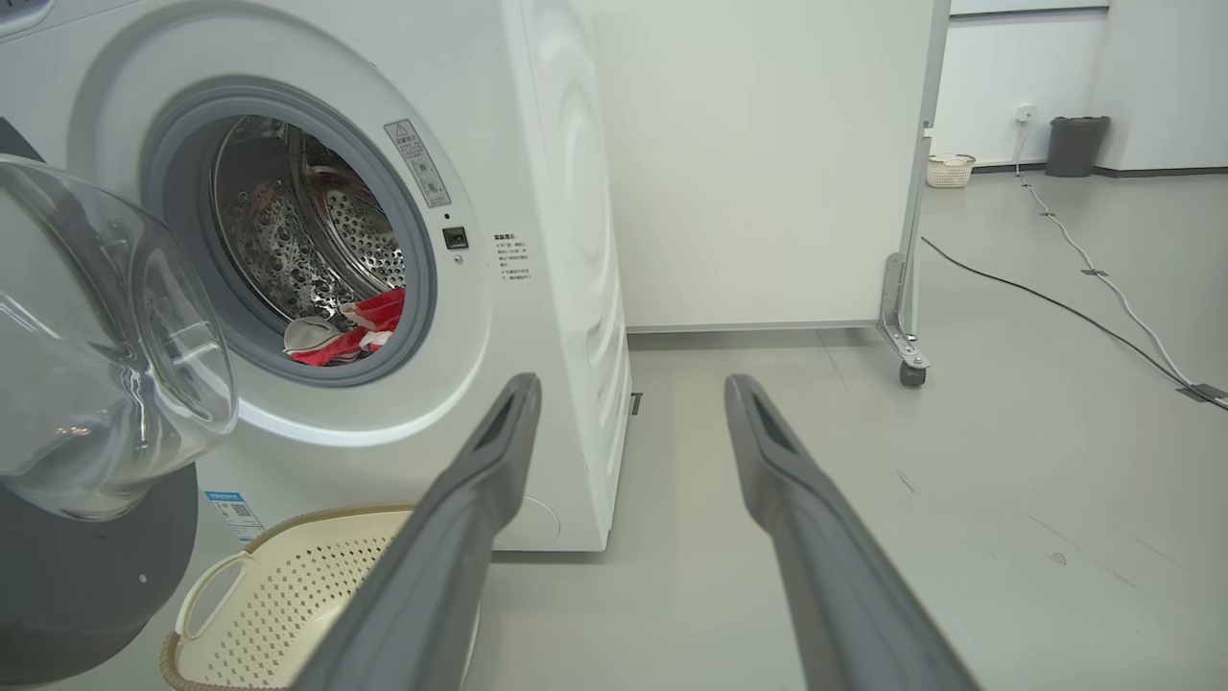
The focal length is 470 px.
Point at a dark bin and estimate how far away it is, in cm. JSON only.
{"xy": [1075, 143], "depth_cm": 218.8}
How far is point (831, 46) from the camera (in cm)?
77.8
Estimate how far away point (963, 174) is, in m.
2.456
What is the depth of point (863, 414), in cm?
87.6
